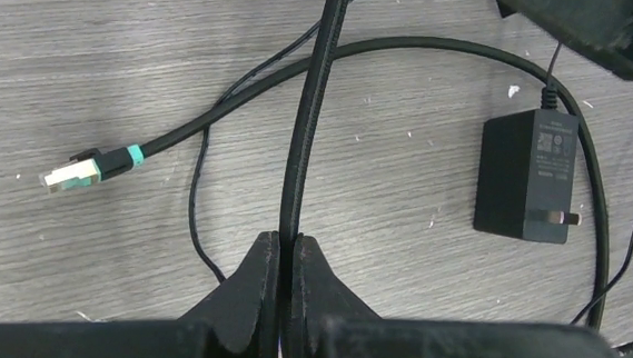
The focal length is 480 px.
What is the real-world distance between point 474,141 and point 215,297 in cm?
24.9

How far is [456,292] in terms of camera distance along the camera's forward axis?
0.990 feet

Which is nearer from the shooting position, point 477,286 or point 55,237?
point 55,237

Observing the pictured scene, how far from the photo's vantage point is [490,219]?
0.294 metres

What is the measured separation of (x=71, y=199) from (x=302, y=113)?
14.4 cm

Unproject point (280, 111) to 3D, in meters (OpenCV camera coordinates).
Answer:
(-0.019, -0.036, 0.261)

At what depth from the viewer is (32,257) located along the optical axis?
0.216 metres

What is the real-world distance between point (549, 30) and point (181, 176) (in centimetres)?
17.5

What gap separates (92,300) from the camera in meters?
0.226

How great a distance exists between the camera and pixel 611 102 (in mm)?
350

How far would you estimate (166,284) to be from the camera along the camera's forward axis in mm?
238

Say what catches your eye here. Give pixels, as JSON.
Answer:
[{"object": "black cable", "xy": [315, 86]}]

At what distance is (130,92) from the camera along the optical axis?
23.3cm

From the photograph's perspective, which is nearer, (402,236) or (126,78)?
(126,78)

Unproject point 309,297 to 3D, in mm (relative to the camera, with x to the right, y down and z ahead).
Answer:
(-1, 23, 92)

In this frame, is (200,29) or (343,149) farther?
(343,149)

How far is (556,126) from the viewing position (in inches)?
10.80

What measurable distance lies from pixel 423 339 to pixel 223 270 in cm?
22.6
